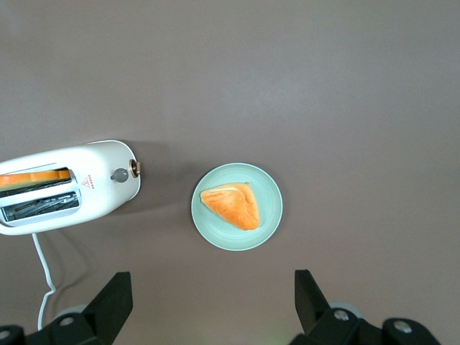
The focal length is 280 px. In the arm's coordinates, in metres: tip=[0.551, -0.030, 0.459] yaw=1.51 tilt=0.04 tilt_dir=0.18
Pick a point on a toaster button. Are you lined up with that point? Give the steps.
Toaster button: pixel (120, 175)
Going straight down, the gripper lands at: (227, 163)
Gap right in the image: about -0.178 m
Gap up in the image: about 0.003 m
Image right, in the arm's axes = (cos(yaw), sin(yaw)) = (cos(1.51), sin(1.51)) = (0.061, 0.998)
Image up, in the arm's axes = (-sin(yaw), cos(yaw)) = (-0.998, 0.061)
Move = gap right * image right + gap up * image up = -0.178 * (0.061, 0.998) + 0.003 * (-0.998, 0.061) = (-0.014, -0.177) m
Target = tip + move = (0.551, -0.030) + (-0.014, -0.177) = (0.537, -0.207) m
Distance to move = sqrt((-0.014)^2 + (-0.177)^2) = 0.178 m
Lined up (within 0.02 m)? 0.178 >= 0.02, so no
